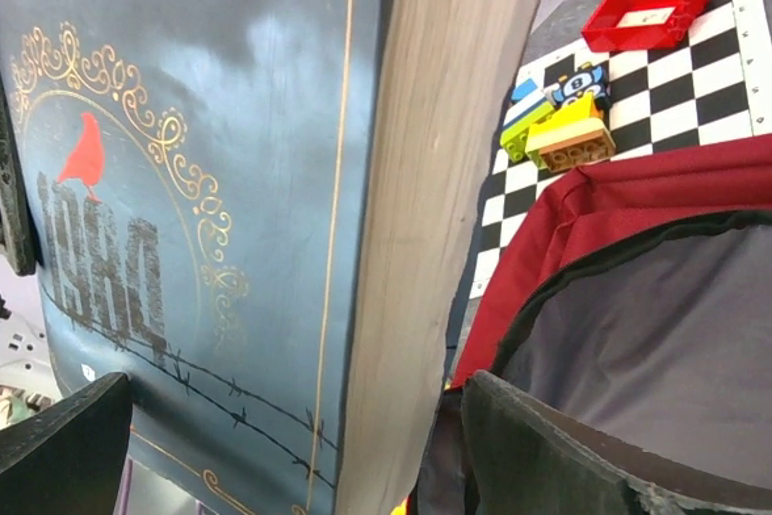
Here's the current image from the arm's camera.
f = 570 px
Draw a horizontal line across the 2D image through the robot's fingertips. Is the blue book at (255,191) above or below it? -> above
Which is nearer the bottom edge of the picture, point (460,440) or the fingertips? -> point (460,440)
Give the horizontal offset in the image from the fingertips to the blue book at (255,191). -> left: 0.6 cm
